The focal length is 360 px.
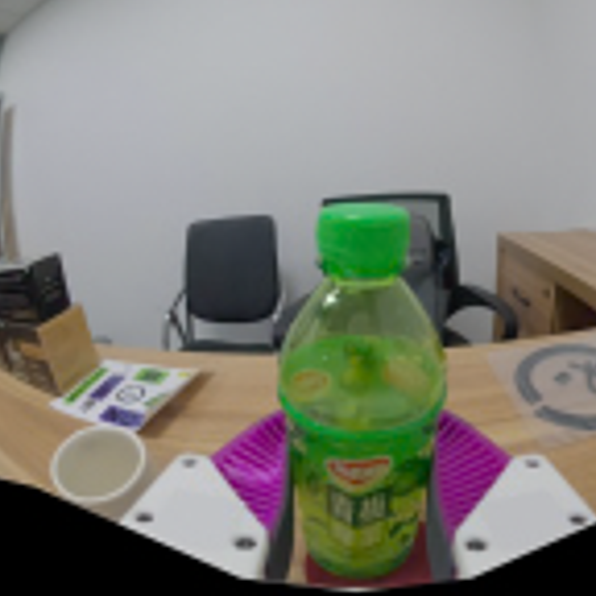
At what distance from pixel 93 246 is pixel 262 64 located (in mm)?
1237

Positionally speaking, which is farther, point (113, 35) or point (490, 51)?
point (113, 35)

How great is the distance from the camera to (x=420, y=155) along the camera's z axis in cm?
132.2

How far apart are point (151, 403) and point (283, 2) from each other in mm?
1607

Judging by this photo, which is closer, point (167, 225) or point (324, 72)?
point (324, 72)

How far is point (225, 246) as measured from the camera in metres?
1.315

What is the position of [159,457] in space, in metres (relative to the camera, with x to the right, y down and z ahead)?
(-0.130, 0.145, 0.287)

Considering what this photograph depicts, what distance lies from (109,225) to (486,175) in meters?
1.787

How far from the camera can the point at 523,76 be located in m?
1.119

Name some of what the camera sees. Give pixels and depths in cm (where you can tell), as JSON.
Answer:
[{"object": "book", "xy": [130, 395], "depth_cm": 38.6}, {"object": "green plastic bottle", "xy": [362, 391], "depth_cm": 9.4}, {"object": "wooden table", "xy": [473, 382], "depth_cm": 33.8}, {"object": "round grey dish", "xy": [585, 378], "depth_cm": 28.4}, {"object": "cardboard box", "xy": [47, 341]}, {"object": "pale round cup", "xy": [97, 457], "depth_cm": 20.2}]

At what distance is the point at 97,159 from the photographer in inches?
60.37

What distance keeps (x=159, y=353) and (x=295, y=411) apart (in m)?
0.441

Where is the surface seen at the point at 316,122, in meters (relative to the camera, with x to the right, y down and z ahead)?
(0.057, -0.708, 1.344)

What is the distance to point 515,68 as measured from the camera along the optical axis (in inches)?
43.86

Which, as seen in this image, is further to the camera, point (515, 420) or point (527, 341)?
point (527, 341)

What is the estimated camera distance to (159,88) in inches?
54.49

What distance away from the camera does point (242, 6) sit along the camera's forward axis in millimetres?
1208

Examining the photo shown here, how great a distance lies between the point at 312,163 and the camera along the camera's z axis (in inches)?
55.15
